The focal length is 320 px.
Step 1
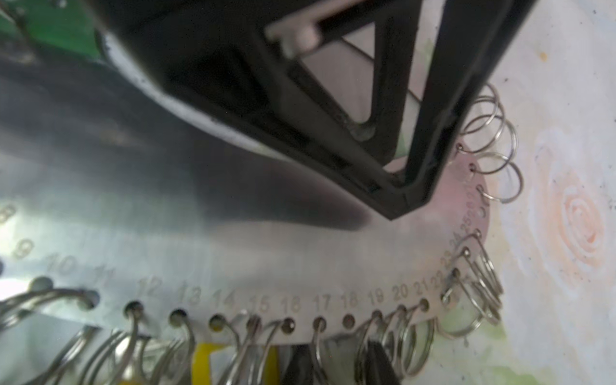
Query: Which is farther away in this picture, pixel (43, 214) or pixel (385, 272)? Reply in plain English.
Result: Pixel (385, 272).
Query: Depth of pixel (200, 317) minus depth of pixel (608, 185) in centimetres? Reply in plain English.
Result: Just about -8.0 cm.
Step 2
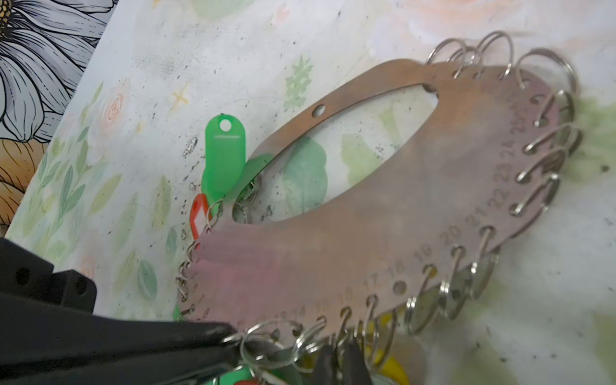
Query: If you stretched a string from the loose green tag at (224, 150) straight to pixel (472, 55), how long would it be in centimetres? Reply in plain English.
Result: Straight line: 12.9 cm.
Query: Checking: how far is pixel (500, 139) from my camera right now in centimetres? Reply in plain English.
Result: 10.3 cm from the camera.
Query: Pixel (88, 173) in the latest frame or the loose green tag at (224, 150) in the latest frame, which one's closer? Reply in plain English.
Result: The nearer one is the loose green tag at (224, 150) in the latest frame.
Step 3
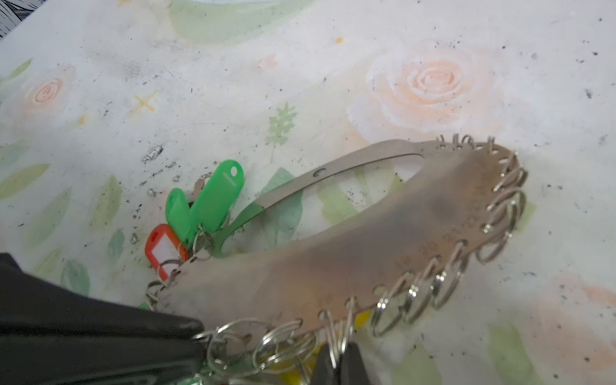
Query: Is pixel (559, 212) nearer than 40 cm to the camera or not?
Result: yes
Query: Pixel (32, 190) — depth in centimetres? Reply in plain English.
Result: It's roughly 29.3 cm from the lens.
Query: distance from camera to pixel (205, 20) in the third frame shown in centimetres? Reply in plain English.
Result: 32.7 cm from the camera.
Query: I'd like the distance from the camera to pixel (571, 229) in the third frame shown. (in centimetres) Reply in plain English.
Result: I'd say 14.8 cm.
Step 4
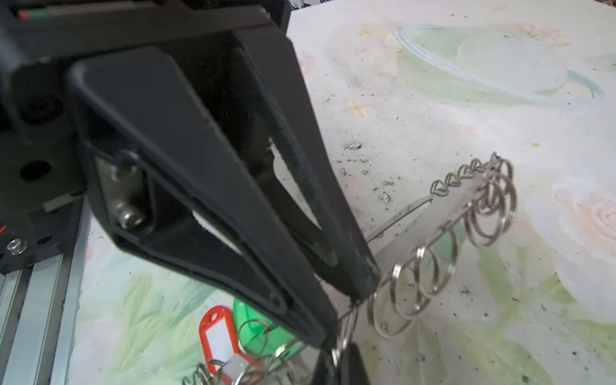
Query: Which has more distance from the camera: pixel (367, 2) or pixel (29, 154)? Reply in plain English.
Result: My answer is pixel (367, 2).
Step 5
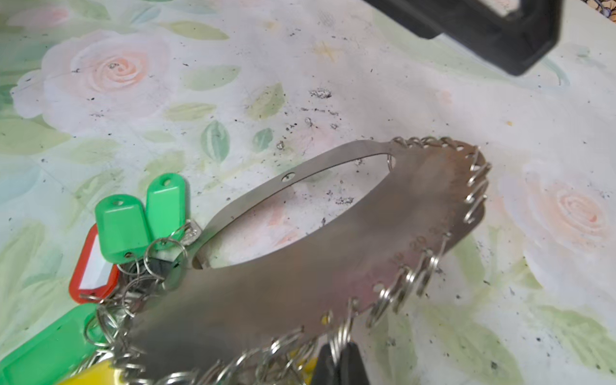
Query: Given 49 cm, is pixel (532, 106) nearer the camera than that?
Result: yes
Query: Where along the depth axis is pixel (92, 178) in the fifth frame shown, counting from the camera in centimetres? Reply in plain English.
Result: I'd say 21.5 cm.
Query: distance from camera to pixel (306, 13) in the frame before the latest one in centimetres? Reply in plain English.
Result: Roughly 55.3 cm.
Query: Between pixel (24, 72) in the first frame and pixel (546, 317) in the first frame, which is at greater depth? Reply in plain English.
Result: Pixel (546, 317) in the first frame, I'd say.
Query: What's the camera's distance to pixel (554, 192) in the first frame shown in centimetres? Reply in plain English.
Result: Maybe 15.5 cm.
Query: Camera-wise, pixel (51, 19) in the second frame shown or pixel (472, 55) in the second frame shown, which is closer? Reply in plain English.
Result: Pixel (472, 55) in the second frame shown, I think.
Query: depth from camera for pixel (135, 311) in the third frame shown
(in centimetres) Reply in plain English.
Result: That's 10.3 cm.
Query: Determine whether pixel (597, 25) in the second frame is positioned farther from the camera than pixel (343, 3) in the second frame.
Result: no
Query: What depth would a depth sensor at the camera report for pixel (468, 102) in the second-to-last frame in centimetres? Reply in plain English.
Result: About 33.4 cm from the camera.
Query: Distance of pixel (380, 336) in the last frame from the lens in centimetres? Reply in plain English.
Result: Maybe 17.4 cm.
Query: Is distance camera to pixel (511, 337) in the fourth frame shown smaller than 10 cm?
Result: no
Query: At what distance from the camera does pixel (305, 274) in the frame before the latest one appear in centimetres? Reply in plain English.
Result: Roughly 8.2 cm.
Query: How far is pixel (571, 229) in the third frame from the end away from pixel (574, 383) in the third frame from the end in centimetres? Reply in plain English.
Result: Around 6.3 cm, point to point.
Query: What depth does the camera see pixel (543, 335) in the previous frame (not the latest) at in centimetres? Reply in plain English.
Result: Roughly 18.6 cm from the viewpoint.
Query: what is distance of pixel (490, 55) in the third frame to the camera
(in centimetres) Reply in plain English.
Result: About 20.4 cm from the camera.
